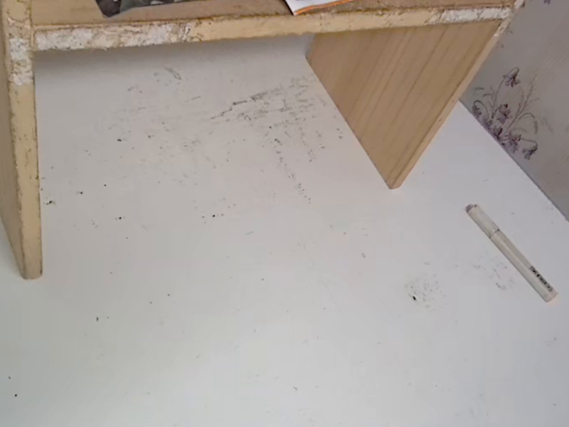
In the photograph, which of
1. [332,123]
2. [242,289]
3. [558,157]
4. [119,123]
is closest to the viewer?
[242,289]

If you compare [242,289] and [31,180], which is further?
[242,289]

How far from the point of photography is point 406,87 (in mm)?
601

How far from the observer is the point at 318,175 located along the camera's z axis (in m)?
0.62

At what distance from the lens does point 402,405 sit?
48.7 cm

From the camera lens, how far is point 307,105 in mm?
684

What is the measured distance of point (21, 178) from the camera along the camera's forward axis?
365 millimetres

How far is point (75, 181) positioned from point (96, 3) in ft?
0.74

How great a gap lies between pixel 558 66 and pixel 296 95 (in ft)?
1.17

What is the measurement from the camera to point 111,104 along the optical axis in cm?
58.6

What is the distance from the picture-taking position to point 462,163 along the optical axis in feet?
2.35

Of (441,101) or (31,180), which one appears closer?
(31,180)

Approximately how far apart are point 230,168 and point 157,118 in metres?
0.09

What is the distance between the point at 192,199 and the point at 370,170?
214 mm

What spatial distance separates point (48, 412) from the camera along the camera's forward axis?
39.1 cm

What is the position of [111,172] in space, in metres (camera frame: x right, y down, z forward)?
(-0.159, -0.032, 0.536)

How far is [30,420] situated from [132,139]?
272 mm

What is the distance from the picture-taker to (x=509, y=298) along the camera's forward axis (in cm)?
60.7

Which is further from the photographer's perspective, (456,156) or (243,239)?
(456,156)

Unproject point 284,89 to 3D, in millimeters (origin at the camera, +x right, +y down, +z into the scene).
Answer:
(0, -128, 688)

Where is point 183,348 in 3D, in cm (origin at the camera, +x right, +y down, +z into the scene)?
(-8.2, 10.3, 45.4)

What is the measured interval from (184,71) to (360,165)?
215mm

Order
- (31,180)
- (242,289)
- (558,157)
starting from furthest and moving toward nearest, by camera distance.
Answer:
1. (558,157)
2. (242,289)
3. (31,180)
